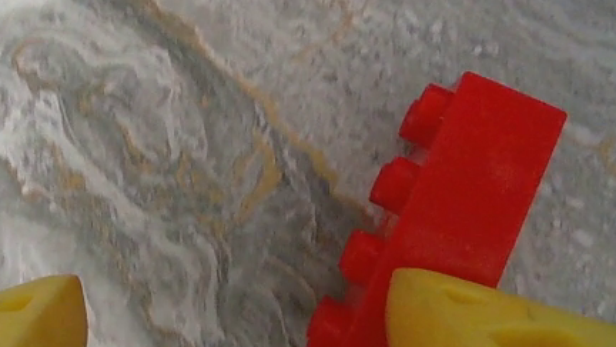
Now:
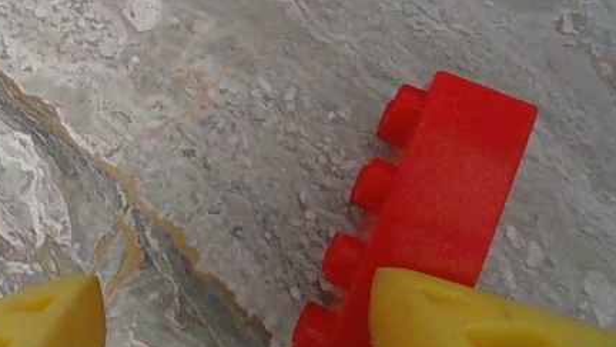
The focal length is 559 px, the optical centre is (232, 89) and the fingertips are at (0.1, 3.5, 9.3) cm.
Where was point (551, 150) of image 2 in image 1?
out of view
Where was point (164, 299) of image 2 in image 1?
[301, 218]
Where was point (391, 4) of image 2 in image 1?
out of view
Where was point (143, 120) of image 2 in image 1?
[284, 43]
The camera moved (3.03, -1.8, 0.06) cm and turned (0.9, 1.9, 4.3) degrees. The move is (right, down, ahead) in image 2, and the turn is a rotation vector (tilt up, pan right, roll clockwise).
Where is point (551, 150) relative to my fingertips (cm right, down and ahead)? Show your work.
In image 1: out of view, so can't triangulate
Depth by eye ~ 12.8 cm
Right of the camera = (x - centre x) * depth / focal length = (551 - 232) * 12.8 / 559 = 7.3 cm
Down from the camera = (y - centre y) * depth / focal length = (150 - 89) * 12.8 / 559 = 1.4 cm
From the fingertips = (right, down, depth) - fingertips = (7.3, 1.4, 12.8) - (0.1, 3.5, 9.3) = (7.2, -2.1, 3.5) cm
Between the fingers? no
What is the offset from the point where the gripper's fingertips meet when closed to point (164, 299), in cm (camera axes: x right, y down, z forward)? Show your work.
In image 1: (301, 218)
Lens distortion: small
Corrected for the turn = (301, 218) rotated by (-0.9, -1.9, -4.3) degrees = (292, 222)
Disparity in x = 292 - 164 = 128 px
Pixels from centre = 292 - 232 = 60 px
Depth = (focal length * move right - pixels from centre * move ahead) / disparity = (559 * 3.03 - 60 * 0.06) / 128 = (1693.77 - 3.6) / 128 = 1690.17 / 128 = 13.2 cm
Right of the camera = (x - centre x) * depth / focal length = (164 - 232) * 13.2 / 559 = -1.6 cm
Down from the camera = (y - centre y) * depth / focal length = (299 - 89) * 13.2 / 559 = 5.0 cm
From the fingertips = (right, down, depth) - fingertips = (-1.6, 5.0, 13.2) - (0.1, 3.5, 9.3) = (-1.7, 1.5, 3.9) cm
Between the fingers? no
